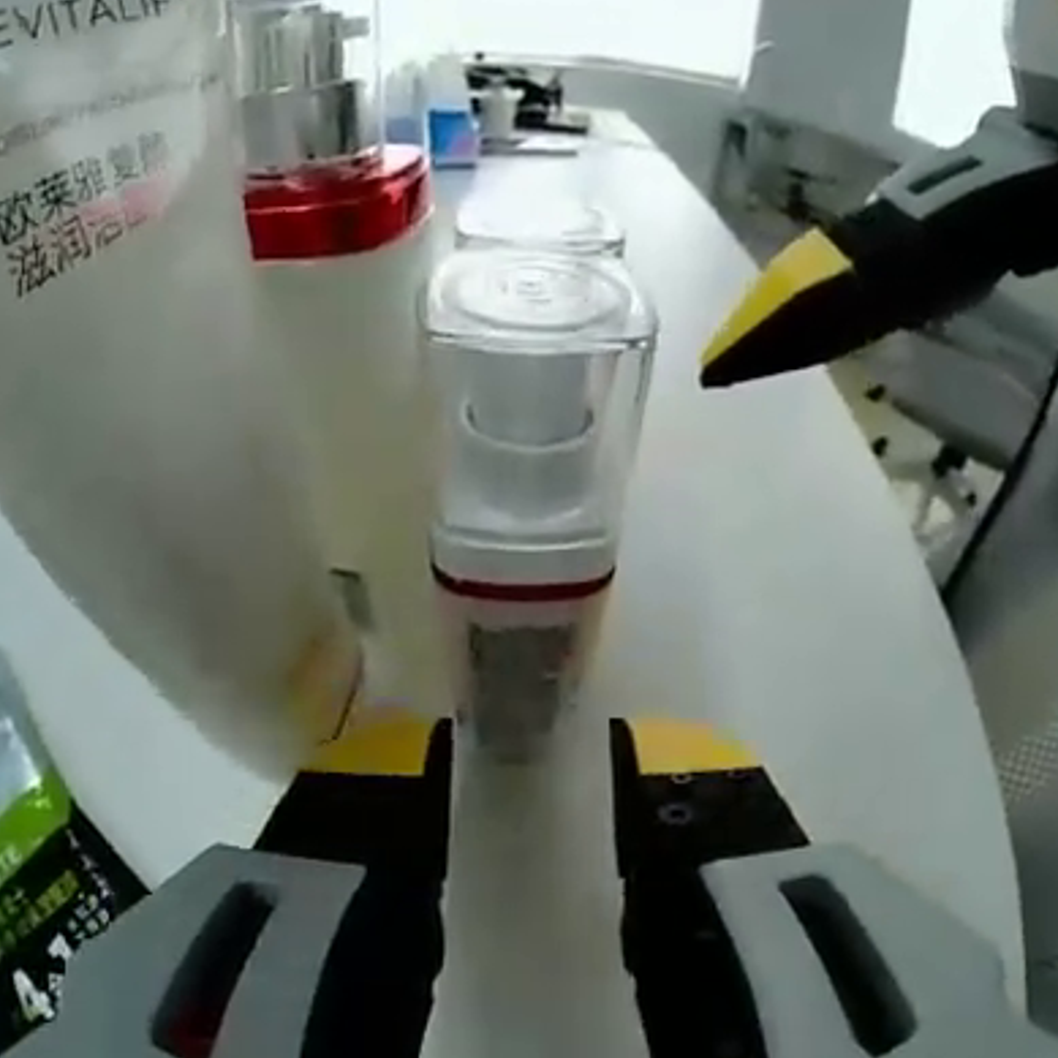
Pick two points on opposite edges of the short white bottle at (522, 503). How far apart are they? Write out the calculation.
True size ≈ 2.6 cm
Edge pixels: (436, 503), (621, 503)
Size in pixels = 621 − 436 = 185 px
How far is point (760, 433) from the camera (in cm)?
25.1
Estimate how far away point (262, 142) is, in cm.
7.0
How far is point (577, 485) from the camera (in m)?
0.074
